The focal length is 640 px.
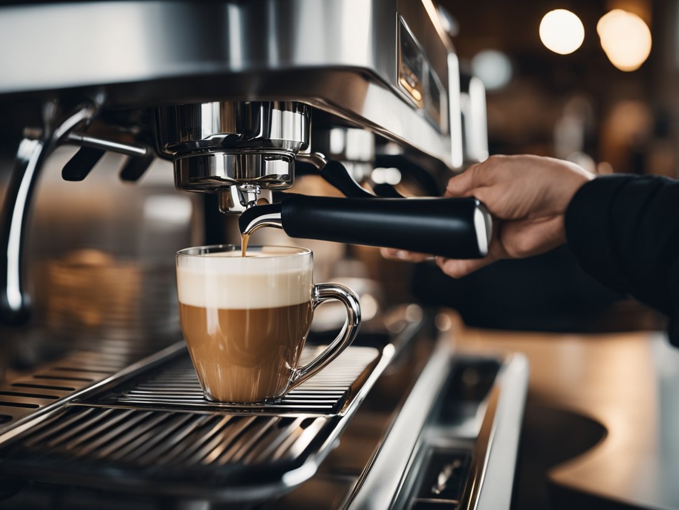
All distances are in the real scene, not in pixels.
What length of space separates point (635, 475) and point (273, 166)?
0.46 m

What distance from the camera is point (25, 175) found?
34 cm

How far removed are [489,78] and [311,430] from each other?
14.6 feet

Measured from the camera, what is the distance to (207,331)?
1.37 ft

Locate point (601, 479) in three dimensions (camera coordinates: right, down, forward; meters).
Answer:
(0.24, 0.21, 0.59)

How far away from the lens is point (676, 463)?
0.63 m

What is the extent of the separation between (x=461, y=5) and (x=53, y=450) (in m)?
4.37

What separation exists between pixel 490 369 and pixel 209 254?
0.50 m

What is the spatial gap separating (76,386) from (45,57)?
0.79ft

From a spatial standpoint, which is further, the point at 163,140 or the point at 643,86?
the point at 643,86

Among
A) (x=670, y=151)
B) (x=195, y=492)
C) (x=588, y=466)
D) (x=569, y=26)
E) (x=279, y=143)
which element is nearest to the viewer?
(x=195, y=492)

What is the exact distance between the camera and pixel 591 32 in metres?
4.25

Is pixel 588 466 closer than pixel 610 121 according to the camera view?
Yes

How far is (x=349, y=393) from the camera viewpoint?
1.44ft

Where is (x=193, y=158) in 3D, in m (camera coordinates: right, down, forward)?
(-0.09, -0.06, 0.39)

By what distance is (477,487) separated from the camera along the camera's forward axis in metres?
0.44

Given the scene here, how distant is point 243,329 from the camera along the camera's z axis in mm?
413

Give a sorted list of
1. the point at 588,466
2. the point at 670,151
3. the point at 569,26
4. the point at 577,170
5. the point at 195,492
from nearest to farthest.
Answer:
the point at 195,492 < the point at 577,170 < the point at 588,466 < the point at 569,26 < the point at 670,151

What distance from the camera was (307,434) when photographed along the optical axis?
0.36 meters

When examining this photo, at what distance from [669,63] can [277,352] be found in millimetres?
4774

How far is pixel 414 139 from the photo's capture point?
49 centimetres

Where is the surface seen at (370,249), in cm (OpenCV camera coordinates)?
(12, -2, 250)

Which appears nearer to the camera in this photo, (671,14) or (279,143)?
(279,143)
